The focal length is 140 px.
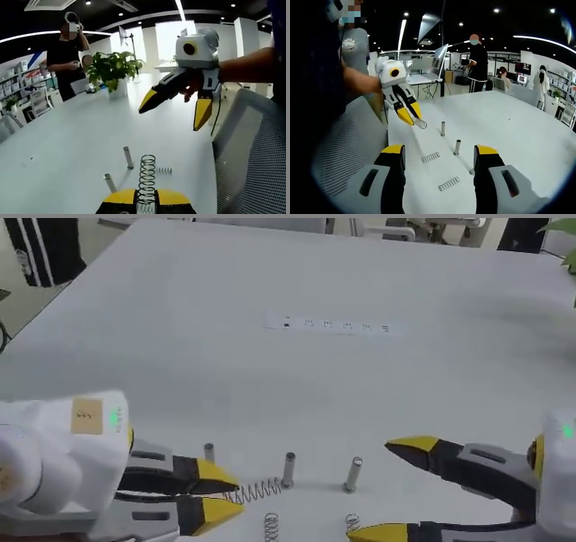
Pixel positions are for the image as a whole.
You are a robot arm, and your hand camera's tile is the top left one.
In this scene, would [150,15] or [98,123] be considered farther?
[150,15]

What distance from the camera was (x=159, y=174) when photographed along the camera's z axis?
257mm

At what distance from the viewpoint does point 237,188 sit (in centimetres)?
16.2

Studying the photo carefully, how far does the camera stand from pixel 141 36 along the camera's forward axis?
4.999 metres

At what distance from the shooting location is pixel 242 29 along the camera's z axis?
2.873 metres

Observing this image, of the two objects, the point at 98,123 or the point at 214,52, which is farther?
the point at 98,123

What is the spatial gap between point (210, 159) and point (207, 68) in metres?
0.201

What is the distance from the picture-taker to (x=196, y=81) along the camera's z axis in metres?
0.263

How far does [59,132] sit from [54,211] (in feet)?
1.417

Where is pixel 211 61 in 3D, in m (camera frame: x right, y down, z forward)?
(0.121, -0.086, 0.213)

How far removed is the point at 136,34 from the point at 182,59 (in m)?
5.626

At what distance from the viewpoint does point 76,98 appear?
1198 millimetres

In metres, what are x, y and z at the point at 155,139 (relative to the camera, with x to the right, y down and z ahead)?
(0.037, 0.095, 0.384)

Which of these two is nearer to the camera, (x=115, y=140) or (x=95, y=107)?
(x=115, y=140)

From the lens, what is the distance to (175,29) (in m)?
4.426

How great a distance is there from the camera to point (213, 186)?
7.92 inches

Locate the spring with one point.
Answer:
(146, 176)

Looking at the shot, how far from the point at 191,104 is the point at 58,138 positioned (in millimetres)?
620
